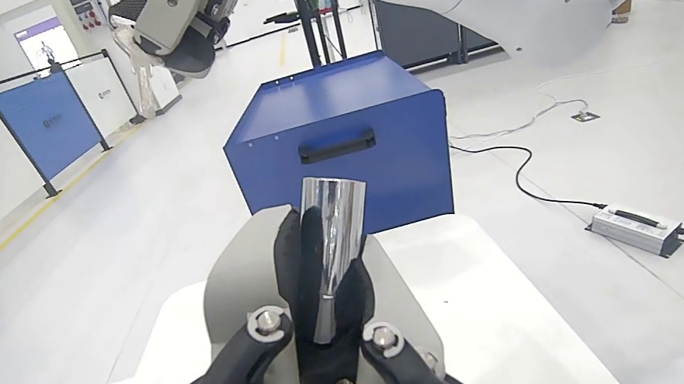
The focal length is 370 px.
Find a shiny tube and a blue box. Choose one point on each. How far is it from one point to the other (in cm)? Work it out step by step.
Shiny tube: pixel (334, 224), depth ≈ 11.0 cm
Blue box: pixel (338, 138), depth ≈ 67.5 cm
Offset across the image ≈ 18.9 cm
Depth offset = 67.5 - 11.0 = 56.5 cm
Distance = sqrt(offset across the image^2 + depth offset^2) = sqrt(18.9^2 + 56.5^2) = 59.6 cm
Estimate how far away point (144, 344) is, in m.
1.546
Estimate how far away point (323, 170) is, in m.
0.703
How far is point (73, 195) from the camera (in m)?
3.660
